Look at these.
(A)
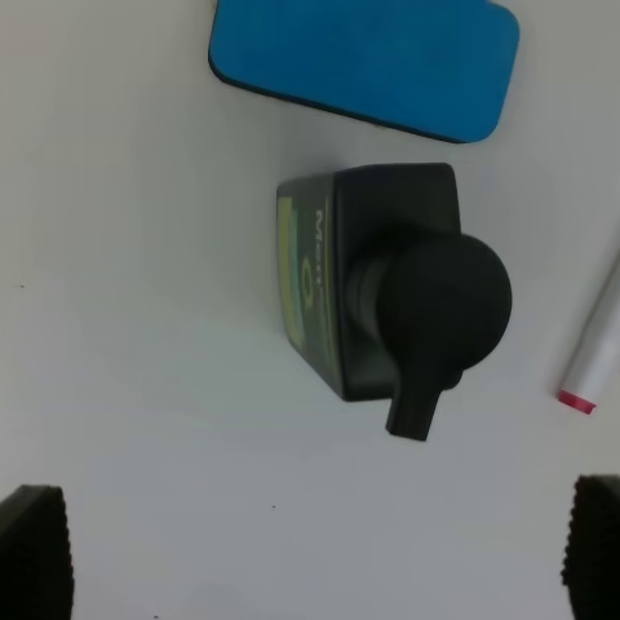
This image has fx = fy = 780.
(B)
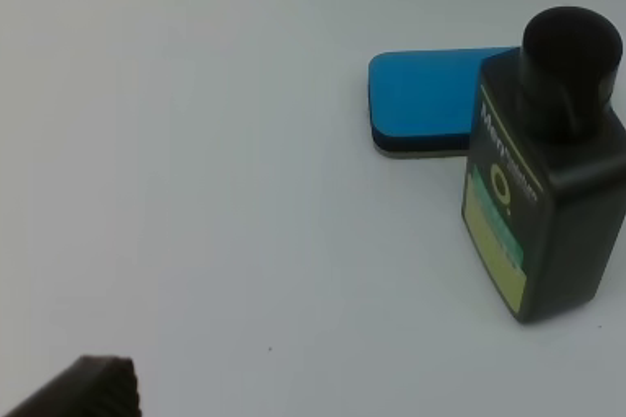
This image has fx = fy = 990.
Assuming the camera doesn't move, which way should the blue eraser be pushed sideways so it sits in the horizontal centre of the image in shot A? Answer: left
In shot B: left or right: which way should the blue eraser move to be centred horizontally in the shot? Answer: left
